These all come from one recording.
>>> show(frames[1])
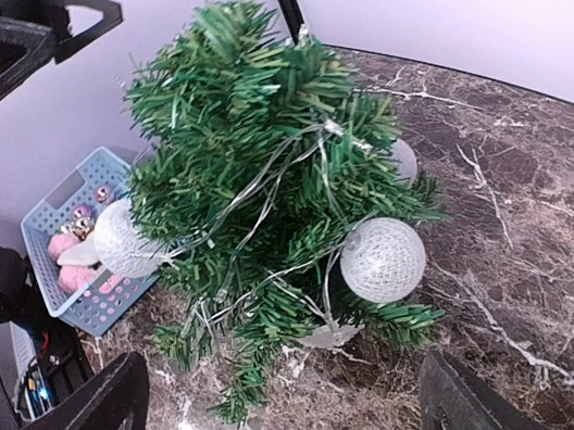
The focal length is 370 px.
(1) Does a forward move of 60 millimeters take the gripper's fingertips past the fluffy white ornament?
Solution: No.
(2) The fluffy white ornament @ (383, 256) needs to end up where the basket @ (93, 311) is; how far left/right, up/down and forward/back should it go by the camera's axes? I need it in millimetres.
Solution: left 282; down 113; forward 206
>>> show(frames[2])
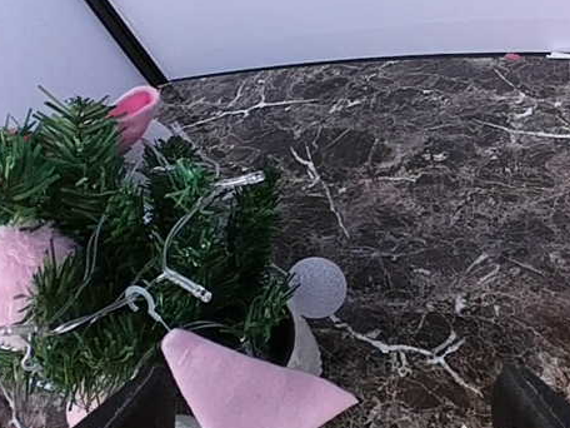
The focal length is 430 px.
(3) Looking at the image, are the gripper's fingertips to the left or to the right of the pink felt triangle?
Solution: right
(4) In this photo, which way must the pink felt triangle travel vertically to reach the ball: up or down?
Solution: up
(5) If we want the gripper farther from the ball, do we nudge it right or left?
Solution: right
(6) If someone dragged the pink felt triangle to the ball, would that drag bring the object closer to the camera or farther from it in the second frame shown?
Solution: farther
